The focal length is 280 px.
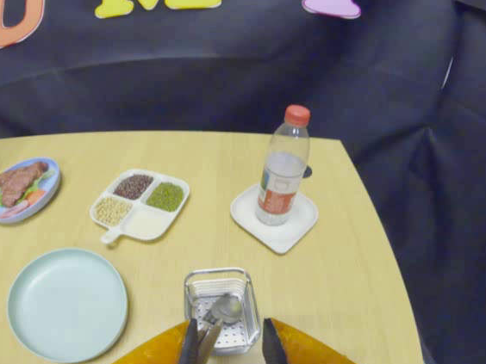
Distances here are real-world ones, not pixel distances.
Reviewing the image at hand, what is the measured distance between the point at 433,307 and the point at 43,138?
4.621ft

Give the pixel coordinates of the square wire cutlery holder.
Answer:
[220, 310]

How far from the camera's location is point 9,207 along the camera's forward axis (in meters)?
0.428

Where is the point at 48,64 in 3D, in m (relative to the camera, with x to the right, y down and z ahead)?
(-0.561, -0.415, 0.586)

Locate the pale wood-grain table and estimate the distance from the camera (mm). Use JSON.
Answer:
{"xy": [351, 293], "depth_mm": 366}

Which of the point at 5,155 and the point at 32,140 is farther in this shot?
the point at 32,140

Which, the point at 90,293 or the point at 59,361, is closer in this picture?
the point at 59,361

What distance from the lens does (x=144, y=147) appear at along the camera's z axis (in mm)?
661

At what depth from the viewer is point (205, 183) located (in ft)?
1.824

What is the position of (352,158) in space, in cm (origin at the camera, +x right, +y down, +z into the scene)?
(36.6, -9.8, 88.4)

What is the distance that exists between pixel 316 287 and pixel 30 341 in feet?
1.462

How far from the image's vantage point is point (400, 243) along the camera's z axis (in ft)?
2.922

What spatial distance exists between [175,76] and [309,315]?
2.296 ft

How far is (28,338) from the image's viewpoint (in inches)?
9.42

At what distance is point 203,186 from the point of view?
0.550 meters

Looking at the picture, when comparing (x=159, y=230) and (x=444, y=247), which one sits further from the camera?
(x=444, y=247)

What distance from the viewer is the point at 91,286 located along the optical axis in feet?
1.107

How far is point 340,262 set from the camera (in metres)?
0.413

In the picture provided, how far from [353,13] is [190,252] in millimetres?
777
